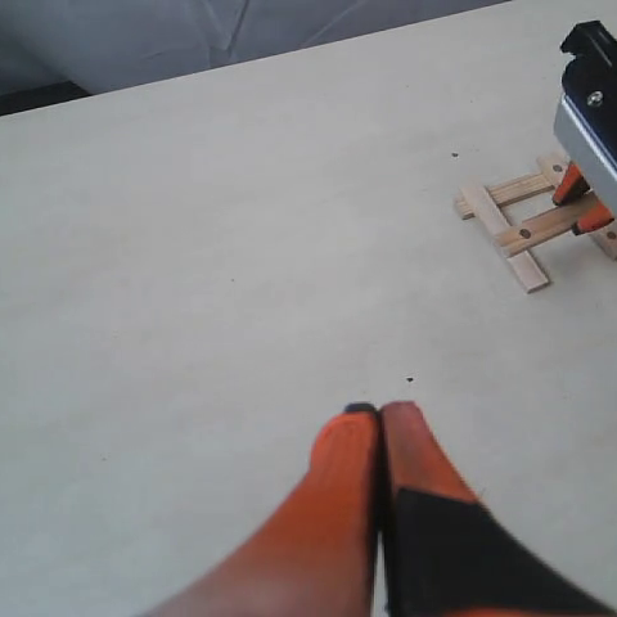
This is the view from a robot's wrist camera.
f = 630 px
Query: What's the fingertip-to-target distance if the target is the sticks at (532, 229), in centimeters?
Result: 36.1 centimeters
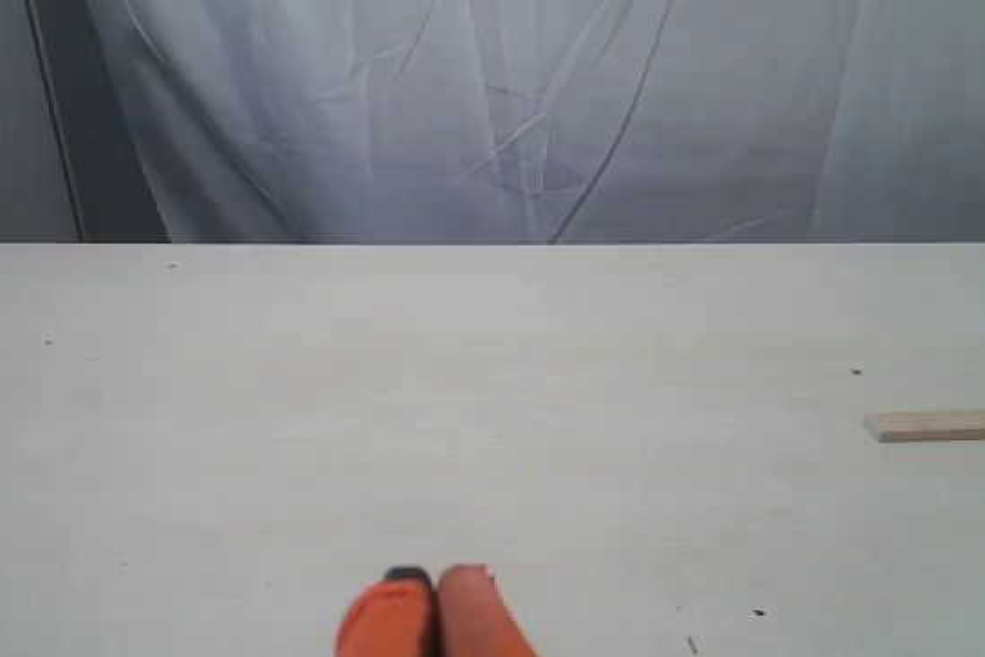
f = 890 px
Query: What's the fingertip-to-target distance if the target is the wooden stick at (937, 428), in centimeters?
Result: 43.8 centimeters
